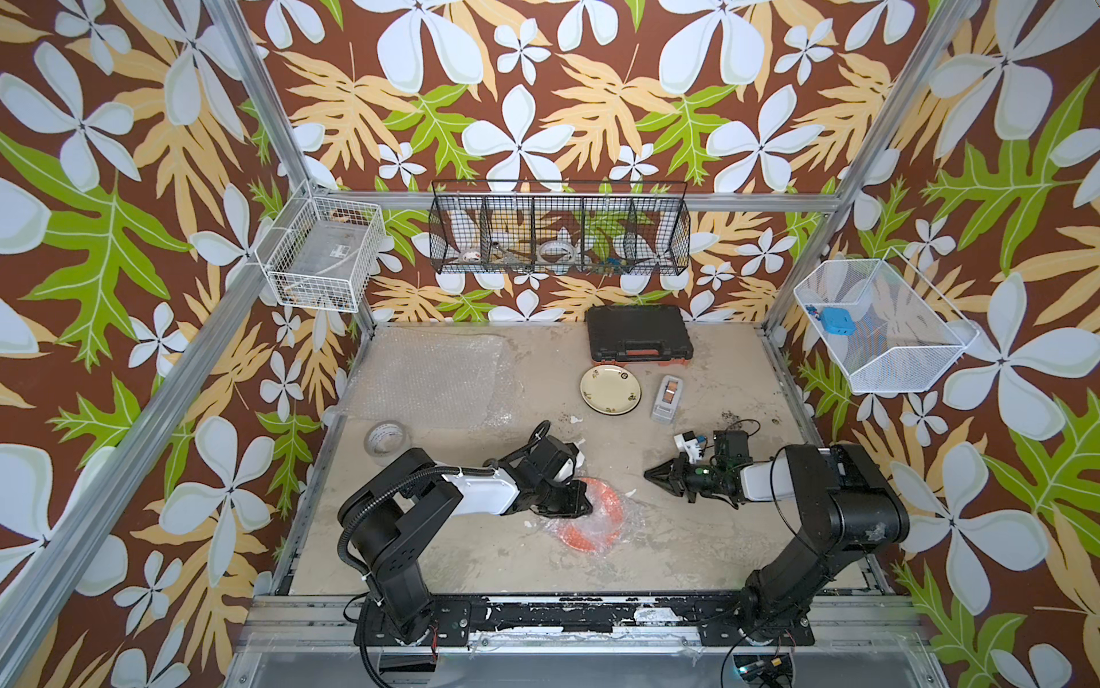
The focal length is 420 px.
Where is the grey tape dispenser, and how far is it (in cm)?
(664, 409), 101.5 cm
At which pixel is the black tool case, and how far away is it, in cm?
(617, 333), 117.8 cm
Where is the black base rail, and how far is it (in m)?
(721, 620), 0.755 m
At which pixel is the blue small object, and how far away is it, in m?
(836, 321), 0.868 m
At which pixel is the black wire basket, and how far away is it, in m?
(490, 227), 1.000 m
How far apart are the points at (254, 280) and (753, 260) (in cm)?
112.0
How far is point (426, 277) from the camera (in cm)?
114.2
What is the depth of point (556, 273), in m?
1.14
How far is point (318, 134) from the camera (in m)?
0.85
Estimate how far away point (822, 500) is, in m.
0.49
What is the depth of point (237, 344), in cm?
73.7
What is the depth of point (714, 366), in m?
1.15
